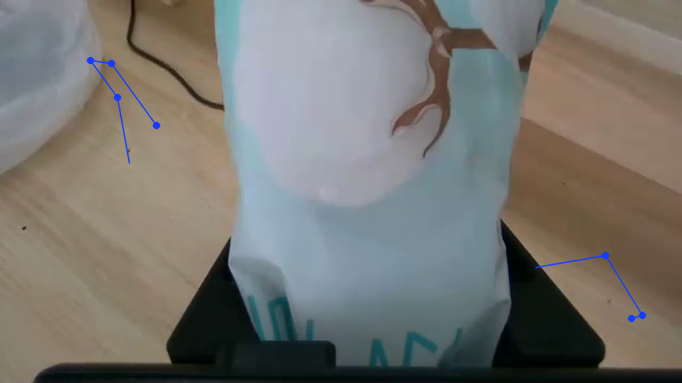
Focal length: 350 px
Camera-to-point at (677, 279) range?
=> 32.7 cm.
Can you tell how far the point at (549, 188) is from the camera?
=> 36.2 cm.
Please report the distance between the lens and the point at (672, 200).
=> 36.5 cm.
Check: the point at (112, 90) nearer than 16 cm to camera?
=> No.
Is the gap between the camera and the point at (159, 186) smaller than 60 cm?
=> Yes.
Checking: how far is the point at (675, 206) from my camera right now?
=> 36.2 cm.
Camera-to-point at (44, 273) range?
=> 26.8 cm.
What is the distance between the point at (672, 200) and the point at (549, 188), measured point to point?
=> 13.3 cm.
